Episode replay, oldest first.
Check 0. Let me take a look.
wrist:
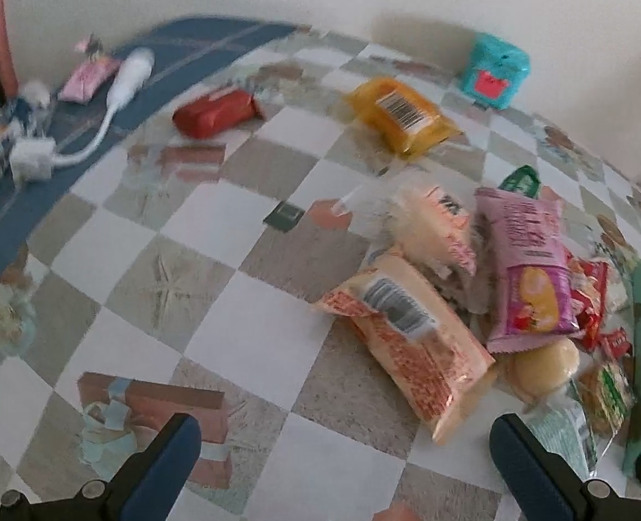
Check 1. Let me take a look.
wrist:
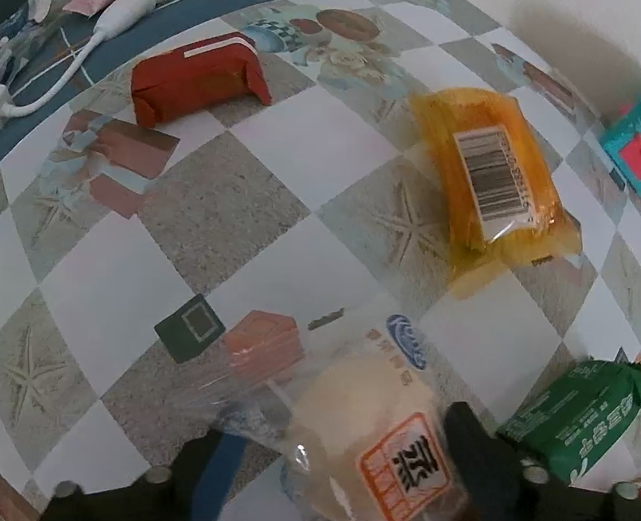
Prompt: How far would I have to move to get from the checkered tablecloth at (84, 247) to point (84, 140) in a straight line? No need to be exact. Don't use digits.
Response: Seven centimetres.

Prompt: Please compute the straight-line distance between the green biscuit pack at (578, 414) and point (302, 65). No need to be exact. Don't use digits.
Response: Twenty-three centimetres.

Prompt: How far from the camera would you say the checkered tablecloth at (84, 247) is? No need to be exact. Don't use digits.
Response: Thirteen centimetres.

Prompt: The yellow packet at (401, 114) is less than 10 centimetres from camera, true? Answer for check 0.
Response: Nope.

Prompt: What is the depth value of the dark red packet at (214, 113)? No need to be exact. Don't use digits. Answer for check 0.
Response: Twenty-six centimetres.

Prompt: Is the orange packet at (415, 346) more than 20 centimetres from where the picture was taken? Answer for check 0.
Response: Nope.

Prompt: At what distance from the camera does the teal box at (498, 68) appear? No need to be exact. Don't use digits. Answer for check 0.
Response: Thirty-five centimetres.

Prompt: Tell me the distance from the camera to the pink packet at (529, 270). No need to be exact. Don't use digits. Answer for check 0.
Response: Seventeen centimetres.

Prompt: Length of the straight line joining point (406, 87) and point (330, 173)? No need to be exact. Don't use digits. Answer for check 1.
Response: Nine centimetres.

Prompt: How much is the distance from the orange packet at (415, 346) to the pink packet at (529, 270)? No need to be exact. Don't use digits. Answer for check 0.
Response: Eight centimetres.

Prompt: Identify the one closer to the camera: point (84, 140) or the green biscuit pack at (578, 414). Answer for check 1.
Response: The green biscuit pack at (578, 414).

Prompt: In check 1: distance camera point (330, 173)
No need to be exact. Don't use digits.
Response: Sixteen centimetres.

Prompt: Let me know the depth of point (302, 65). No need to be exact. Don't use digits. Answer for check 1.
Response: Nineteen centimetres.

